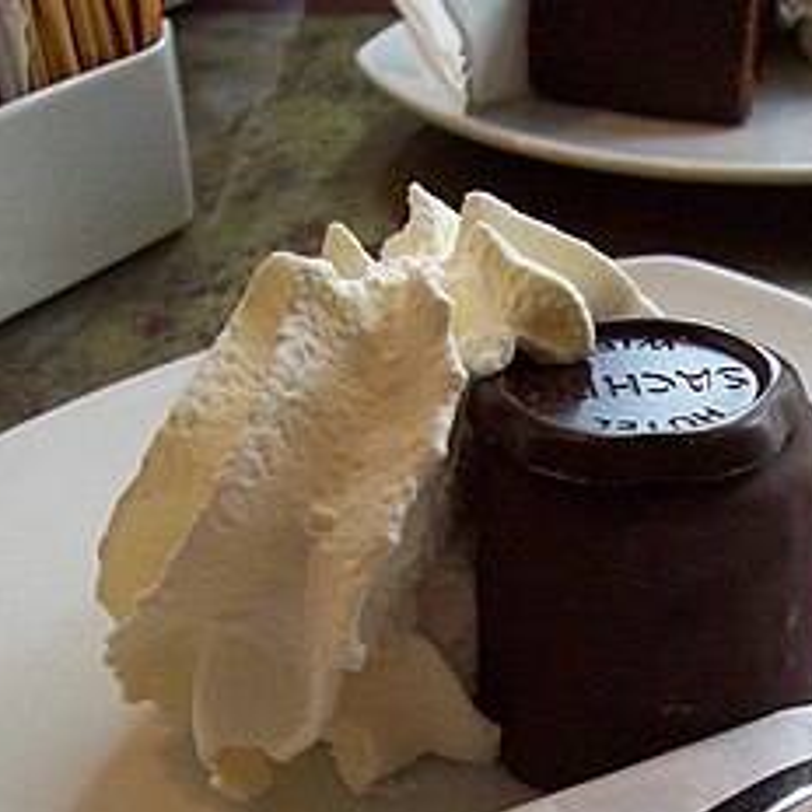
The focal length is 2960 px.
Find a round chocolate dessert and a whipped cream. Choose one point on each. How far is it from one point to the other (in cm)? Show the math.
Round chocolate dessert: pixel (645, 547), depth: about 36.6 cm
Whipped cream: pixel (337, 495), depth: about 37.3 cm
Gap across the image: about 3.9 cm
Depth gap = 37.3 - 36.6 = 0.7 cm
Total distance = sqrt(gap across the image^2 + depth gap^2) = sqrt(3.9^2 + 0.7^2) = 4.0 cm
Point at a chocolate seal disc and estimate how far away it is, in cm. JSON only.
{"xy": [638, 407], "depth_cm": 36.8}
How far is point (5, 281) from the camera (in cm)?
52.7
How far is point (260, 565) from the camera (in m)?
0.373
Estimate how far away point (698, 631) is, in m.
0.373
